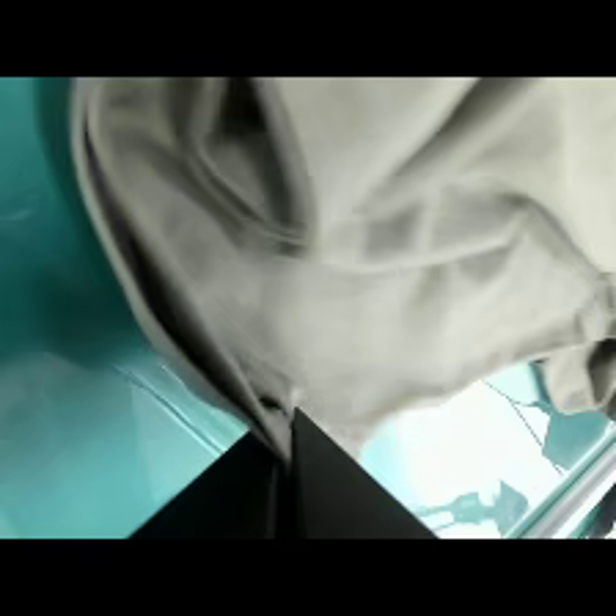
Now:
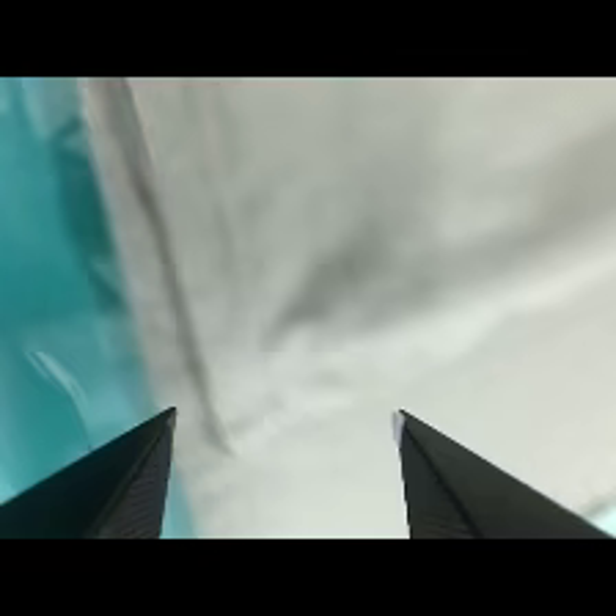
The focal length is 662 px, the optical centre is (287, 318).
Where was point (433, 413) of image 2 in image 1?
[427, 286]
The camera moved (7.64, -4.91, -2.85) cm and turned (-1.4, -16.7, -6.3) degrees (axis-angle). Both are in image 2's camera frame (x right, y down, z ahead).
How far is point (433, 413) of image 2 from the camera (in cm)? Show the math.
In image 1: (427, 286)
Lens distortion: small
Corrected for the turn = (427, 286) rotated by (1.4, 16.7, 6.3) degrees = (653, 294)
Shift in x = 653 - 433 = 220 px
Pixels from centre = 653 - 287 = 366 px
Depth = (focal length · move right - pixels from centre · move ahead) / shift = (662 · 7.64 - 366 · (-2.85)) / 220 = (5057.68 - (-1043.1)) / 220 = 6100.78 / 220 = 27.7 cm
